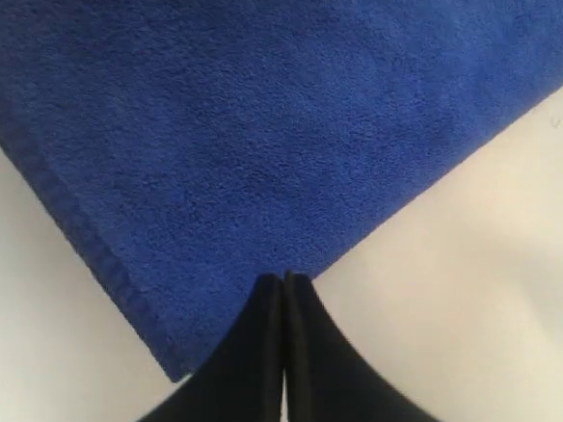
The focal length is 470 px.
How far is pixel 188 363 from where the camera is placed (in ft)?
0.513

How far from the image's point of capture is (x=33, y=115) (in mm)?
125

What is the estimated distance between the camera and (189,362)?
157mm

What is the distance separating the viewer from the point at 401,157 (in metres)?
0.187

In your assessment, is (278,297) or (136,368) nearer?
(278,297)

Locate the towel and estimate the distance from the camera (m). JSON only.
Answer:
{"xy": [257, 118], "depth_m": 0.155}

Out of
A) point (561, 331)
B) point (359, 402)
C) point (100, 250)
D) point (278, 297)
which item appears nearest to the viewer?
point (359, 402)

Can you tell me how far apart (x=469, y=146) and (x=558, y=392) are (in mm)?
175

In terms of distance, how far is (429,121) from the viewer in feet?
0.625

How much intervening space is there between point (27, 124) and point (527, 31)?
20.1 cm

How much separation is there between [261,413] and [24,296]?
10.8 centimetres

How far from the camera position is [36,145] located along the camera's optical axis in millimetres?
128

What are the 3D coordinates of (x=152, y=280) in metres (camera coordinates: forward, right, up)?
(0.147, -0.040, -0.021)

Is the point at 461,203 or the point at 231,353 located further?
the point at 461,203

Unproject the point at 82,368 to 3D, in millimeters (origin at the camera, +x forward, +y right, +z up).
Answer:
(156, -64, -50)

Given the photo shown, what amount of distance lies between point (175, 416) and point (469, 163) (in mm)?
195

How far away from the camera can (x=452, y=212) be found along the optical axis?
0.223 meters

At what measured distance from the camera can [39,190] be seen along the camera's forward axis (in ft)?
0.433
